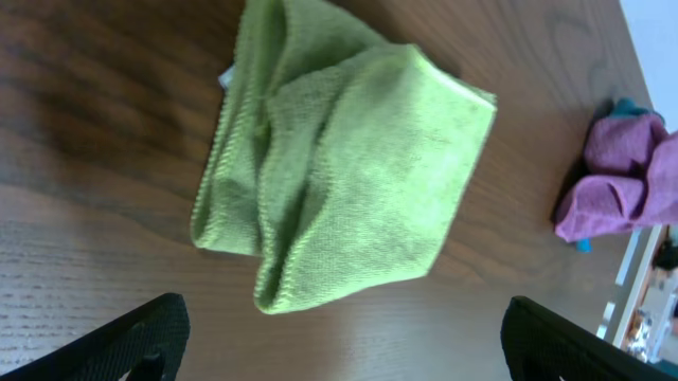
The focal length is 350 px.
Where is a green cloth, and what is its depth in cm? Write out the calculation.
Location: (352, 130)
Endpoints: (271, 312), (379, 36)
Span in pixels = √((379 − 271)² + (312 − 36)²) = 296 px
True span ≈ 13.6 cm
Depth = focal length × true span / span in pixels = 350 × 13.6 / 296 = 16.1 cm
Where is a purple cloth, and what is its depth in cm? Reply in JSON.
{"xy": [622, 199], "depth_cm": 40.1}
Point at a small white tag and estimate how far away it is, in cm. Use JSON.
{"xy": [227, 77], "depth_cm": 14.3}
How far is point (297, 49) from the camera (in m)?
0.14
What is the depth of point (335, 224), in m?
0.15
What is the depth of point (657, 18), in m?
0.44
